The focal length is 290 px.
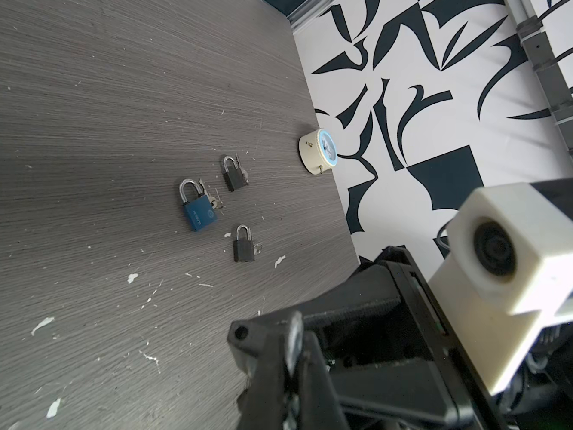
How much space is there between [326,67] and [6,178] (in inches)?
28.29

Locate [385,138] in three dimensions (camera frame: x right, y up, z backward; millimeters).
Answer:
(246, 178, -698)

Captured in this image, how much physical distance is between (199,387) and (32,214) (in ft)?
0.762

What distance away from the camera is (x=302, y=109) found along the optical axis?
0.681m

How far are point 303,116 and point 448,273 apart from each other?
1.940 ft

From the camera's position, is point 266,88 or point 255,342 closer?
point 255,342

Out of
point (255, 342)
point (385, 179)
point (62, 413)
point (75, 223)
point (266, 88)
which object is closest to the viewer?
point (255, 342)

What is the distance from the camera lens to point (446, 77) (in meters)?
0.606

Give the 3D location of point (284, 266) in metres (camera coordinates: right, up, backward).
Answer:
(-0.003, -0.078, -0.494)

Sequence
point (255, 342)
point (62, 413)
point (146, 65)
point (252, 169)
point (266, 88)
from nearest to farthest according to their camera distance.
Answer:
point (255, 342) < point (62, 413) < point (146, 65) < point (252, 169) < point (266, 88)

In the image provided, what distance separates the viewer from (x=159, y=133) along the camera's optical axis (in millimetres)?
364

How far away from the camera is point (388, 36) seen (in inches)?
26.11

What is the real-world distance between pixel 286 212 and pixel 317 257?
4.34 inches

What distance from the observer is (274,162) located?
542mm

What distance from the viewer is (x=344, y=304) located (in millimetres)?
139

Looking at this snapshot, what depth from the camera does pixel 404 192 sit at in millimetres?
688

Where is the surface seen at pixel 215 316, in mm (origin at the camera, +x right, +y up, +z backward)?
(-88, -116, -372)

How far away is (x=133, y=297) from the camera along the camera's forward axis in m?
0.302

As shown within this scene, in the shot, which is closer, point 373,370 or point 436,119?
point 373,370

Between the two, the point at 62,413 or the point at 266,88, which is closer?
the point at 62,413

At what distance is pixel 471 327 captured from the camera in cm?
13.3

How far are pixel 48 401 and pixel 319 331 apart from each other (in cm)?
24.3

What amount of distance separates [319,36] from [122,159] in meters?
0.663
